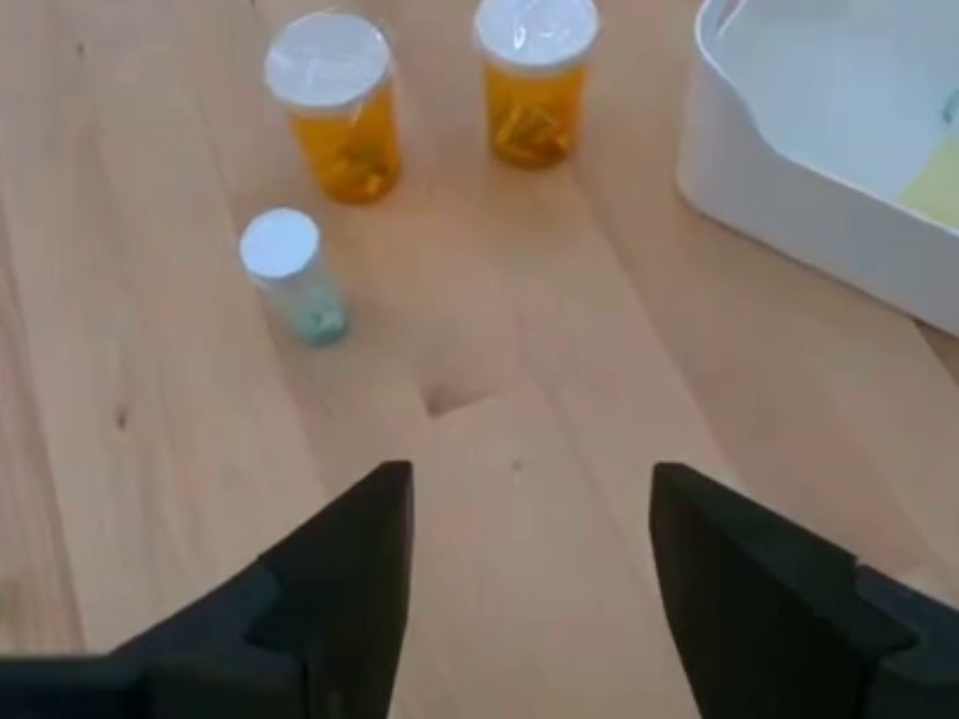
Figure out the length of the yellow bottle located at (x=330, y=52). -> 74 mm
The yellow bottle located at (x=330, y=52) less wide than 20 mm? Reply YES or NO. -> NO
